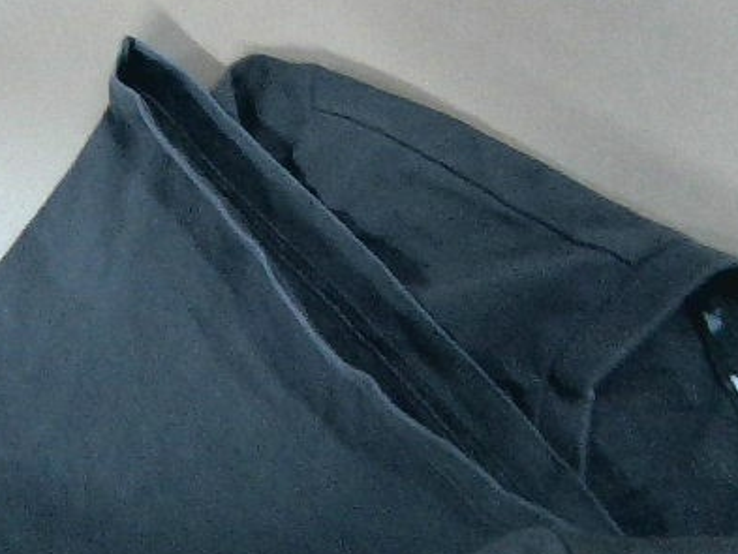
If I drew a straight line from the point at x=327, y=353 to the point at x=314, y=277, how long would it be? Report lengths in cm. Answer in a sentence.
The vector from the point at x=327, y=353 to the point at x=314, y=277 has a length of 2.6 cm.
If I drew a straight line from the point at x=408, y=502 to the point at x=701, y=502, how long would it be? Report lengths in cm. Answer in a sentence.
The vector from the point at x=408, y=502 to the point at x=701, y=502 has a length of 8.4 cm.
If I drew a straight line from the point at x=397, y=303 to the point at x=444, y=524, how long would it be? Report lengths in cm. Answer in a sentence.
The vector from the point at x=397, y=303 to the point at x=444, y=524 has a length of 7.0 cm.
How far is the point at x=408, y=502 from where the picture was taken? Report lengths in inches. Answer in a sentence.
The point at x=408, y=502 sits 10.5 in from the camera.
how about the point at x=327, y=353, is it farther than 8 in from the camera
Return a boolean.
true
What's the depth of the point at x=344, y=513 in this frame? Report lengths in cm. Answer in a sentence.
Looking through the camera, the point at x=344, y=513 is about 27.7 cm away.
